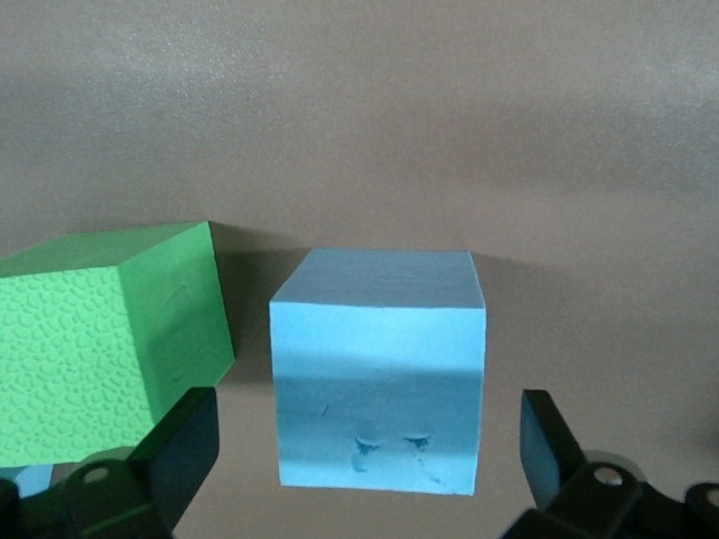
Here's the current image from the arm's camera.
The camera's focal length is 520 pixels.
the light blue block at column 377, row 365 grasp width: 60 mm
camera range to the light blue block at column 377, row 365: 147 mm
